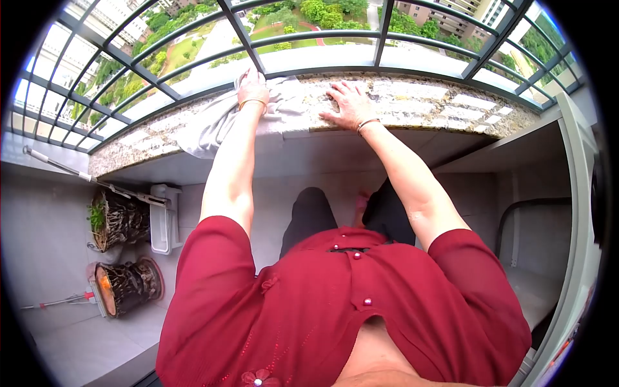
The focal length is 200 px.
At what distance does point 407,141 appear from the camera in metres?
0.680

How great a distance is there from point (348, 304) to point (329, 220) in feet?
1.637

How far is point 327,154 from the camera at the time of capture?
96.2 cm

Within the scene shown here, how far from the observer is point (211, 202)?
0.869 feet

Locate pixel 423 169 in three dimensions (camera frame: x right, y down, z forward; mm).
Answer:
(213, -52, 299)

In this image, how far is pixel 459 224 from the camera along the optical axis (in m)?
0.225

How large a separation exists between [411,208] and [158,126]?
0.765 metres

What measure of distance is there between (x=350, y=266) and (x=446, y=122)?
0.462 m

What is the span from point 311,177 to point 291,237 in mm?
472

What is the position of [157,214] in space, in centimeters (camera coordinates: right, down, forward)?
(-95.1, 10.1, 105.4)

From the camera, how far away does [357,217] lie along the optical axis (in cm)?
95.3

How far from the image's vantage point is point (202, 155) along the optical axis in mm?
521

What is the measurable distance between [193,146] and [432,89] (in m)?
0.700

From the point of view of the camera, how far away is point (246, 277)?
19.6cm

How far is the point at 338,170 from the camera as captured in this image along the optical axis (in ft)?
3.340

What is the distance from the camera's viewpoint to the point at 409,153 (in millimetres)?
323

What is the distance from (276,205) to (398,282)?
938mm

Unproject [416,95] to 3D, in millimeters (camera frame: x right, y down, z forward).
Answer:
(306, -275, 414)
